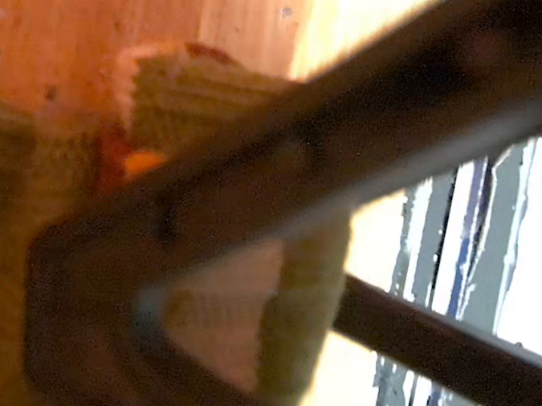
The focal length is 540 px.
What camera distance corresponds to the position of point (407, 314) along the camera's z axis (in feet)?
0.333

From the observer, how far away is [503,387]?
3.84 inches

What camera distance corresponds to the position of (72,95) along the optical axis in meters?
0.084

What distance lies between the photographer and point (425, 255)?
0.710 feet

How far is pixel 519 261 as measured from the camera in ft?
0.988

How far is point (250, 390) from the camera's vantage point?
9.1cm

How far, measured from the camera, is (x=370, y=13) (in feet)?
0.480

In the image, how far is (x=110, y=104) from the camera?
0.090 m

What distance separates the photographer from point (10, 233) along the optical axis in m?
0.080

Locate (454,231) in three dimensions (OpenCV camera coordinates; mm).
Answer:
(72, 8, 235)
